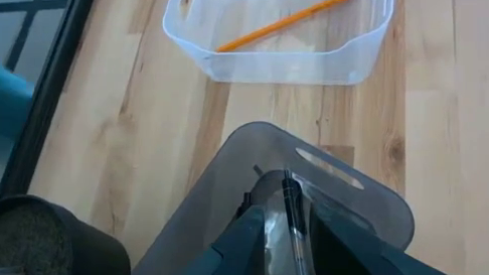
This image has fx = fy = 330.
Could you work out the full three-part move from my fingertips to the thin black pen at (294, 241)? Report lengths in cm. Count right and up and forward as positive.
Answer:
2.4, -10.6, 14.7
